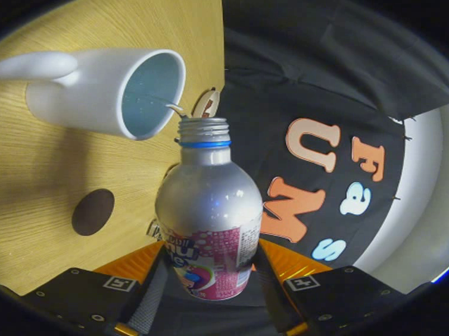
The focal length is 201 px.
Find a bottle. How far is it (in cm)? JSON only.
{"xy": [208, 212], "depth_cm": 9.1}
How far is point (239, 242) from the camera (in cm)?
9.9
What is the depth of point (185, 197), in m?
0.095
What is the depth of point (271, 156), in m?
0.867
